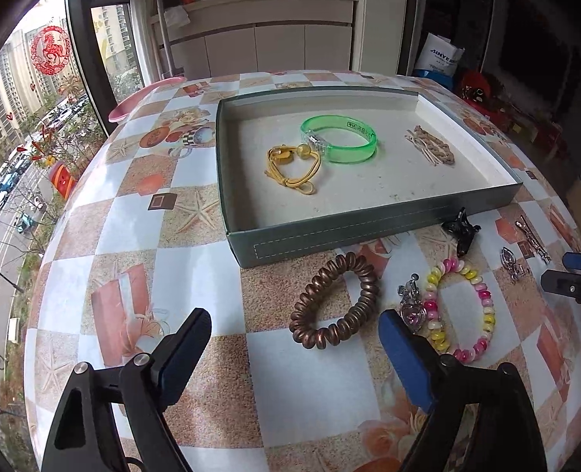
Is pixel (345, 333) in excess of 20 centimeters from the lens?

No.

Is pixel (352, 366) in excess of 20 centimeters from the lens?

No.

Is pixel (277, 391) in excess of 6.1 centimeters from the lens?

Yes.

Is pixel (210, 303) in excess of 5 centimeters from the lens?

Yes.

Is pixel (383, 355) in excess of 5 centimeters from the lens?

Yes.

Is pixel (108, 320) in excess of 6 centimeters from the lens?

Yes.

